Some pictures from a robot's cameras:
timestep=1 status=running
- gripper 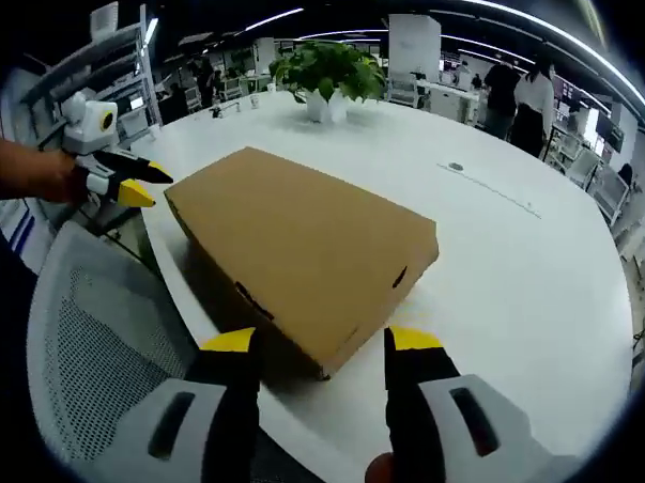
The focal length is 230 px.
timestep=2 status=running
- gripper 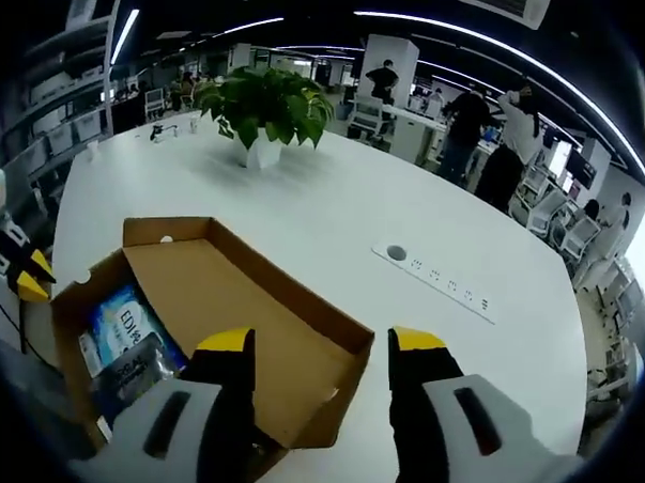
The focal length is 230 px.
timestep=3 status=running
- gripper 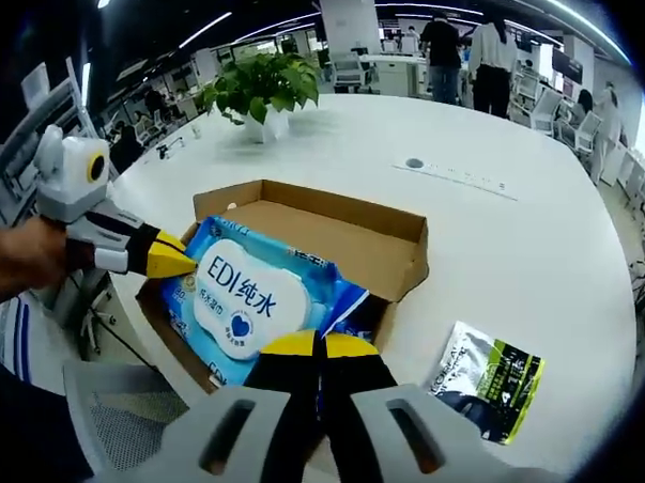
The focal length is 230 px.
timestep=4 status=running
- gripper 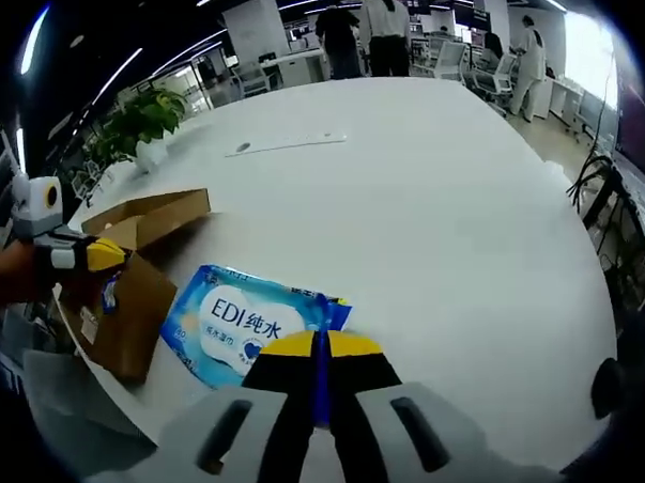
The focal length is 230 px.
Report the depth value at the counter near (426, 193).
29 cm

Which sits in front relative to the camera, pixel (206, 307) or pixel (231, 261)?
pixel (206, 307)

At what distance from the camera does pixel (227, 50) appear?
361 cm

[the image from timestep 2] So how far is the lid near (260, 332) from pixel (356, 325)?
11 cm

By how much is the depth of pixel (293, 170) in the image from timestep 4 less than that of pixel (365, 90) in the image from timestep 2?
405 cm

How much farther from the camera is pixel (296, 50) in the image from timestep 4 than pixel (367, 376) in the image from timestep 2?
359 cm

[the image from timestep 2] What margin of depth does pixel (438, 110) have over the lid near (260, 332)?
380 cm

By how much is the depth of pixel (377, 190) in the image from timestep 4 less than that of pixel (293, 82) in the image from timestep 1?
29 cm

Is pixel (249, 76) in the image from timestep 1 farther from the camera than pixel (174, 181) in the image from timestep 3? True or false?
true

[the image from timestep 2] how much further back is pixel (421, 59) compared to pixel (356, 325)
376 cm

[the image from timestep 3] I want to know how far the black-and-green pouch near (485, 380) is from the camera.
17 cm

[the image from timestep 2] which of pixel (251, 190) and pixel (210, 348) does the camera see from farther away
pixel (251, 190)

